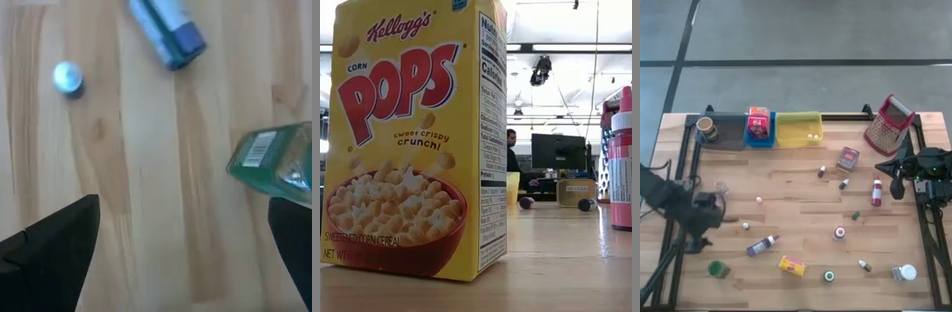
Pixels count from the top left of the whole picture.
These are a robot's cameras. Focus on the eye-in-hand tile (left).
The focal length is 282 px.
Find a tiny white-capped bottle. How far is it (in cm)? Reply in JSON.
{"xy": [68, 78], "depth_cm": 18.5}
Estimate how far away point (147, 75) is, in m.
0.233
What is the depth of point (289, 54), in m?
0.258
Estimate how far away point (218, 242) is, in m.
0.247
